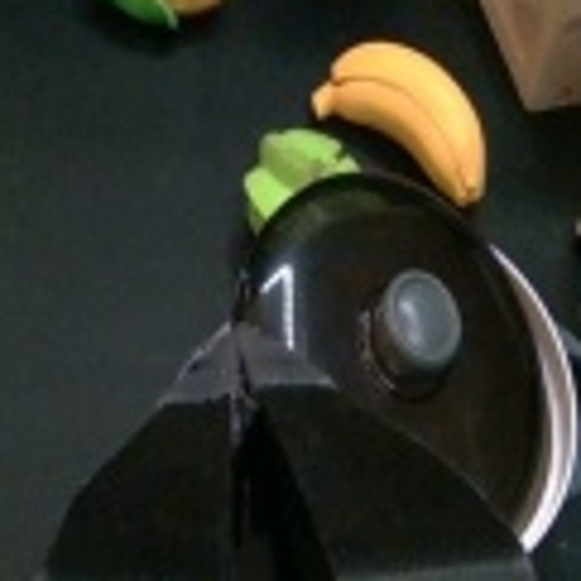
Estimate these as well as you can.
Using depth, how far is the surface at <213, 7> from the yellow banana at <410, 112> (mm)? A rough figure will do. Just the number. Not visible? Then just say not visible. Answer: 121
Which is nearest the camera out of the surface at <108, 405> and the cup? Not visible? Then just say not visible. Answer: not visible
